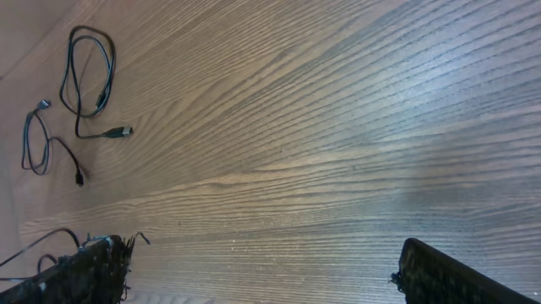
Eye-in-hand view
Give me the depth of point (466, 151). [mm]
225 mm
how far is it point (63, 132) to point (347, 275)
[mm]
597 mm
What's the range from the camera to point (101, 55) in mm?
473 mm
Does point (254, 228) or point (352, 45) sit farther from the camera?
Point (254, 228)
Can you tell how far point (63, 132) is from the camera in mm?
558 mm
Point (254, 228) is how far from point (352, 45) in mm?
232 mm
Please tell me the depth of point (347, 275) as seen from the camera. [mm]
281 mm
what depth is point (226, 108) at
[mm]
345 mm
